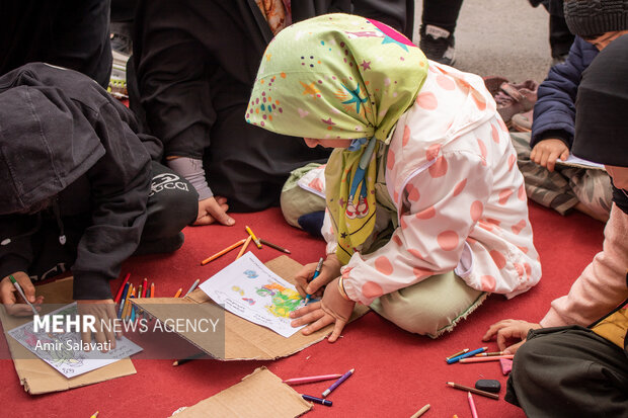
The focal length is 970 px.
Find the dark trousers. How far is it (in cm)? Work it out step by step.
Location: (154, 234)
Opposite edges: (28, 268), (197, 197)
Size in the image = √((197 - 28)² + (268 - 197)²) = 183 px
Actual size ≈ 37.6 cm
Distance = focal length · actual size / size in the image = 970 · 37.6 / 183 = 199.3 cm
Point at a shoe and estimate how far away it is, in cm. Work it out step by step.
Location: (512, 96)
Opposite edges: (484, 84), (535, 102)
Size in the image = √((535 - 484)² + (102 - 84)²) = 54 px
Actual size ≈ 14.2 cm
Distance = focal length · actual size / size in the image = 970 · 14.2 / 54 = 255.1 cm
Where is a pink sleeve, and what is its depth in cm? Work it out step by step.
Location: (425, 228)
Opposite edges: (359, 301), (482, 159)
Size in the image = √((482 - 359)² + (301 - 159)²) = 188 px
Actual size ≈ 33.3 cm
Distance = focal length · actual size / size in the image = 970 · 33.3 / 188 = 171.8 cm
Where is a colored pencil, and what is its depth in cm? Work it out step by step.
Location: (311, 379)
Opposite edges: (282, 382), (341, 375)
Size in the image = √((341 - 282)² + (382 - 375)²) = 59 px
Actual size ≈ 10.6 cm
Distance = focal length · actual size / size in the image = 970 · 10.6 / 59 = 174.3 cm
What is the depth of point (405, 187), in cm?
171.5
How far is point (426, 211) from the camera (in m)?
1.690
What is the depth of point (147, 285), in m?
1.981
